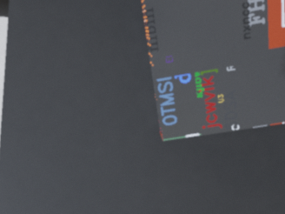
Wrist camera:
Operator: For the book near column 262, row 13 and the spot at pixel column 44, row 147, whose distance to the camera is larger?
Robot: The spot at pixel column 44, row 147
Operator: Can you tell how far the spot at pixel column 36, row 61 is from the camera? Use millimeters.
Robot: Approximately 169 millimeters
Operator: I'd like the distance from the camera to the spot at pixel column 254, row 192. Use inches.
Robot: Approximately 8.0 inches
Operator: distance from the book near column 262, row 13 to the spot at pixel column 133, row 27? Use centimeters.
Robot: Approximately 6.8 centimeters
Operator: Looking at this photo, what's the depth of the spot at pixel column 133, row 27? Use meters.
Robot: Approximately 0.168 meters
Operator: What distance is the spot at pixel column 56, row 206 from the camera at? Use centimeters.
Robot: Approximately 19.8 centimeters
